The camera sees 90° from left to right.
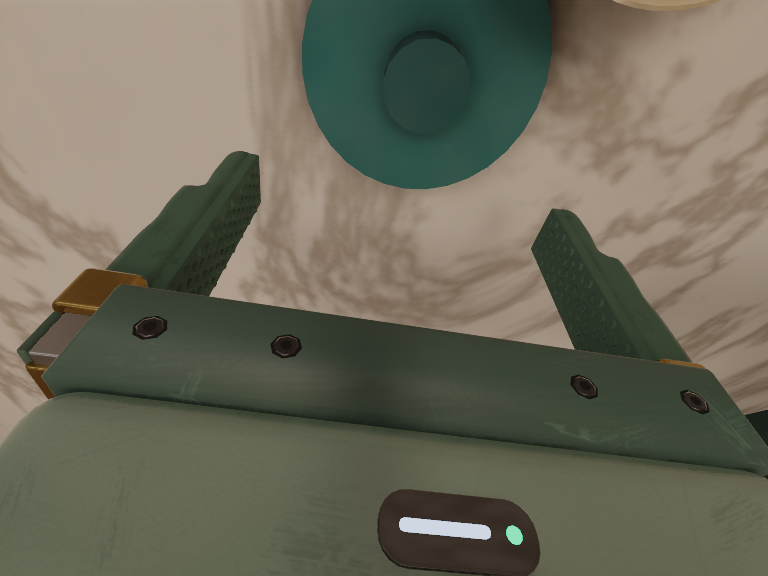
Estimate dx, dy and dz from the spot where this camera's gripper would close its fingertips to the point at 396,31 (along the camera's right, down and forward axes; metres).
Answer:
(-0.003, -0.076, 0.012)

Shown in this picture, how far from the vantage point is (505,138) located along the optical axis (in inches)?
7.44

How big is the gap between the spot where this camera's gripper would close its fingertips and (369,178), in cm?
7.4

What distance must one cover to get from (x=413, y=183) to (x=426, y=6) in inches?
3.05

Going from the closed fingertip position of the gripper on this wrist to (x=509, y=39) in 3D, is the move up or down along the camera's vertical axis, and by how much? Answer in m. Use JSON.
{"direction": "up", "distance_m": 0.073}

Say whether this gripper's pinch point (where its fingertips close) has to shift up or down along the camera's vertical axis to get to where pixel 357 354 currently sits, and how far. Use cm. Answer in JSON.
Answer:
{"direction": "down", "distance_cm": 4.3}

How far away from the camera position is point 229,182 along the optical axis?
119 millimetres

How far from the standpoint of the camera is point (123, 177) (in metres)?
0.220

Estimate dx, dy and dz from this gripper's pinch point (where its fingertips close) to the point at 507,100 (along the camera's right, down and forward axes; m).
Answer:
(0.049, -0.055, 0.028)

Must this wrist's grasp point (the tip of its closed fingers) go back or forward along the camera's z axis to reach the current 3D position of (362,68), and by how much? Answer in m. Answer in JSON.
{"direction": "forward", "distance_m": 0.022}

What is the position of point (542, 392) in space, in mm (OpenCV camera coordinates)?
(26, 17, 63)

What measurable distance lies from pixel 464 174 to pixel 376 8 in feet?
0.277

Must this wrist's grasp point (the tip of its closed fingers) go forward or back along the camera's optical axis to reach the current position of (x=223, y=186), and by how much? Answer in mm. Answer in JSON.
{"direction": "back", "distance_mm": 33}

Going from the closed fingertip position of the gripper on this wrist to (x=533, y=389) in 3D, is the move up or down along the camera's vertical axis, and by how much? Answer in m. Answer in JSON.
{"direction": "down", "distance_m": 0.049}

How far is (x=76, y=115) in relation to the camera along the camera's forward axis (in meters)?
0.197

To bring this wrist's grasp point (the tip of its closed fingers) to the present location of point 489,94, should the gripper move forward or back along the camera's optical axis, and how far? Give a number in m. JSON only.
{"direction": "forward", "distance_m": 0.027}

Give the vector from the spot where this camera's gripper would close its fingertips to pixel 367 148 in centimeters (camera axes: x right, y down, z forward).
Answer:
(-1.7, -3.9, 4.6)

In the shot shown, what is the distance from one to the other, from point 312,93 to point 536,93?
10.3 centimetres

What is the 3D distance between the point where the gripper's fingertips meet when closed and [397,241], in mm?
94

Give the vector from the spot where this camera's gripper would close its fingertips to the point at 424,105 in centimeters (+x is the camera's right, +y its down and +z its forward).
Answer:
(0.9, -4.5, 1.3)
